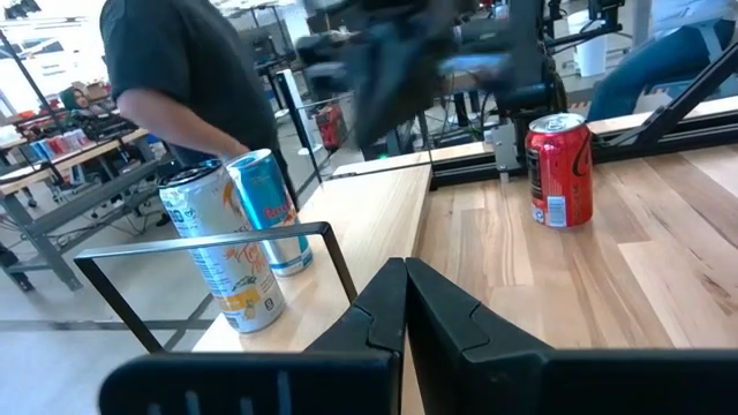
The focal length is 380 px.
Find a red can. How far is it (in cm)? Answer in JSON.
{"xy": [559, 136], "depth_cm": 37.5}
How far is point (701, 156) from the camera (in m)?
0.490
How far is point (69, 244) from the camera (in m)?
2.984
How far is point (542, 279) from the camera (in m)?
0.372
